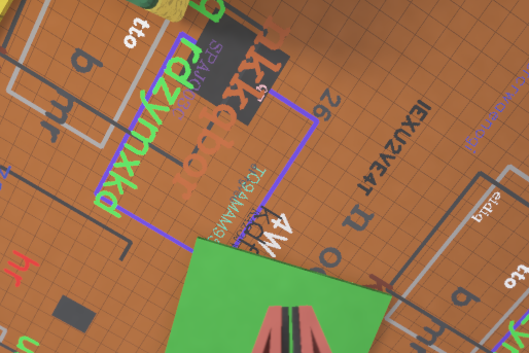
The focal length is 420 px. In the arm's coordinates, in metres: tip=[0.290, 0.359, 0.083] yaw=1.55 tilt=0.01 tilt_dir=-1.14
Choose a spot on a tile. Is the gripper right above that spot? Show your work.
Tile: pixel (235, 319)
Spot straight below the gripper: (289, 222)
Gap right in the picture ≈ -0.026 m
Gap up in the picture ≈ -0.046 m
Picture right, in the arm's axes = (cos(yaw), sin(yaw)) = (cos(1.55), sin(1.55)) = (0.021, 1.000)
Picture up, in the arm's axes = (-sin(yaw), cos(yaw)) = (-1.000, 0.021)
Move = gap right * picture right + gap up * picture up = -0.026 * (0.021, 1.000) + (-0.046) * (-1.000, 0.021) = (0.045, -0.027) m
Goal = tip + move = (0.290, 0.359) + (0.045, -0.027) = (0.335, 0.332) m
Distance to move = sqrt(0.045^2 + (-0.027)^2) = 0.052 m
Lined up (within 0.02 m)? 0.052 >= 0.02, so no
